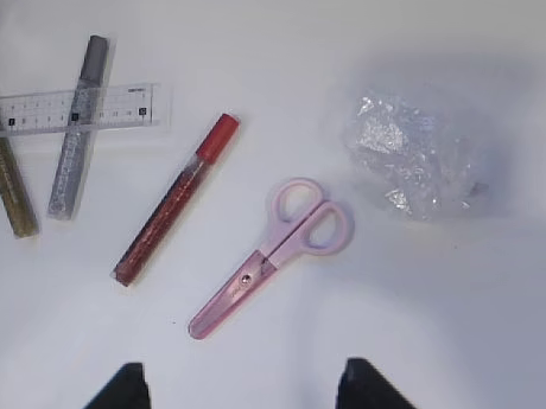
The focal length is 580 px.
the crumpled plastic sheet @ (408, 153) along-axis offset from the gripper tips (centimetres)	21.0
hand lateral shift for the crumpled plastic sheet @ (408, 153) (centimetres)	right 9.7
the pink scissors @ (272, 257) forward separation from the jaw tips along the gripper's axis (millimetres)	226
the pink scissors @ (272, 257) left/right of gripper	right
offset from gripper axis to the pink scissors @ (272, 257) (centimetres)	right 2.5, down 7.7
